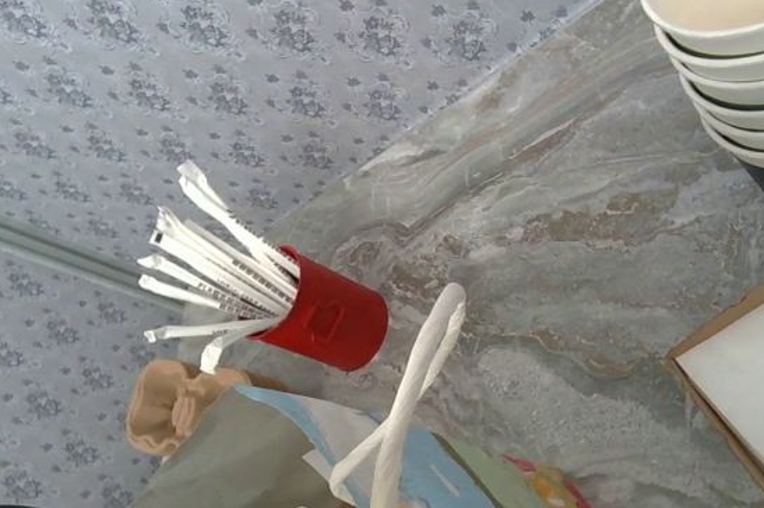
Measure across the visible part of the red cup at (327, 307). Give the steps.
Real span ≈ 8.4 cm
Edges: (310, 357), (339, 274)
Span in the image = √((339 − 310)² + (357 − 274)²) = 88 px
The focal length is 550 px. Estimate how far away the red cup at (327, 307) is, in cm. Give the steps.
Depth = focal length × real span ÷ span in the image = 550 × 8.4 ÷ 88 = 52.5 cm
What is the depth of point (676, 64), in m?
0.231
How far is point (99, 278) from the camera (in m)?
0.894
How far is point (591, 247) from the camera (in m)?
0.415
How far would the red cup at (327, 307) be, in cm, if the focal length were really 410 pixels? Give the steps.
Depth = focal length × real span ÷ span in the image = 410 × 8.4 ÷ 88 = 39.1 cm
